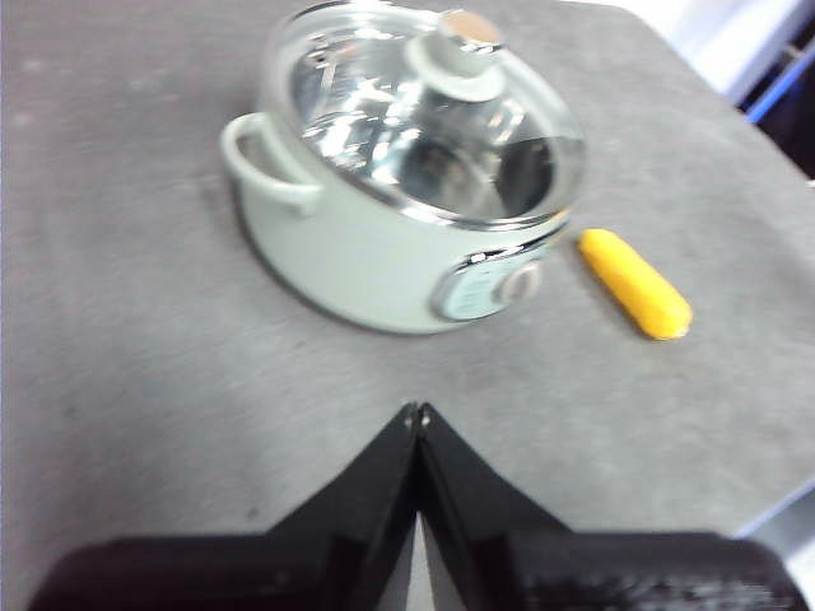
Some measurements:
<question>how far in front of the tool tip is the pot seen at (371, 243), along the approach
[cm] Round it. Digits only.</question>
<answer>24</answer>
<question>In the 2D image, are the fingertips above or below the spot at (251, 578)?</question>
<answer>above</answer>
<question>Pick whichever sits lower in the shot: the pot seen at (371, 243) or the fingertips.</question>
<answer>the fingertips</answer>
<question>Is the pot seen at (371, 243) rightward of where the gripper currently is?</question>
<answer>no</answer>
